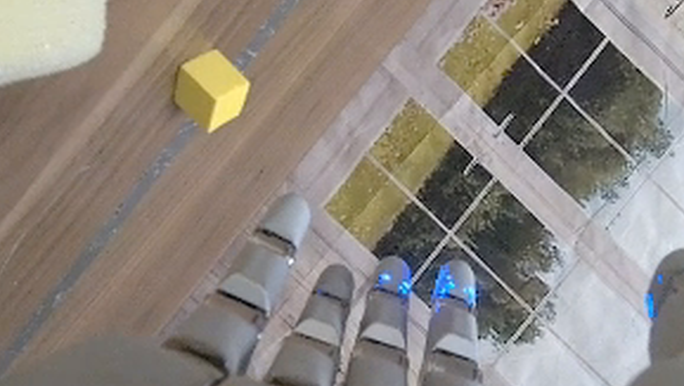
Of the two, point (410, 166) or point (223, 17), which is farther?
point (410, 166)

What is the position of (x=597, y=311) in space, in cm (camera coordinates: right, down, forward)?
(29.7, 12.5, 56.0)

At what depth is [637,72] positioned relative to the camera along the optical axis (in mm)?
573

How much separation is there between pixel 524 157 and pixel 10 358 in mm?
492

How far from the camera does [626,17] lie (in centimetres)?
58.1

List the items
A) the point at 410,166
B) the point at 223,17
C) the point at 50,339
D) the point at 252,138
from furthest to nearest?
the point at 410,166 → the point at 252,138 → the point at 50,339 → the point at 223,17

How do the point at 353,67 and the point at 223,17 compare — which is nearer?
the point at 223,17

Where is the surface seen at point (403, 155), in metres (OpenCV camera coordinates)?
(0.073, -0.037, 0.609)

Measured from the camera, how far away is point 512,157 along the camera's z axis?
0.590 m

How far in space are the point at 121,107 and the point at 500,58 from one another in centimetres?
43.1

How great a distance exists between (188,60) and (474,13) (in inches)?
15.42

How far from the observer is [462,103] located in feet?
1.977

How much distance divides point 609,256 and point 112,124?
0.505m

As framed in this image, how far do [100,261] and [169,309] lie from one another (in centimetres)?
20.6

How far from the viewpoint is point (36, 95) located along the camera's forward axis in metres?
0.244

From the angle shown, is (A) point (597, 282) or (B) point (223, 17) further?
(A) point (597, 282)

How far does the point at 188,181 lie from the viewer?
0.412m

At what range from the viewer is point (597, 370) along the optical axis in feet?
1.821

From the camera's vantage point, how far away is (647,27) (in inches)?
22.67

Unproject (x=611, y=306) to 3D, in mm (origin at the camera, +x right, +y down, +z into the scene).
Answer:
(314, 120, 557)

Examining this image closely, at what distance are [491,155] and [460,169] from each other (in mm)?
38

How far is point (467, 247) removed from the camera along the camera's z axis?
59.1cm

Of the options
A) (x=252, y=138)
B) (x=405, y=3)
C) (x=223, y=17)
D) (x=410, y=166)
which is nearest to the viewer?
(x=223, y=17)
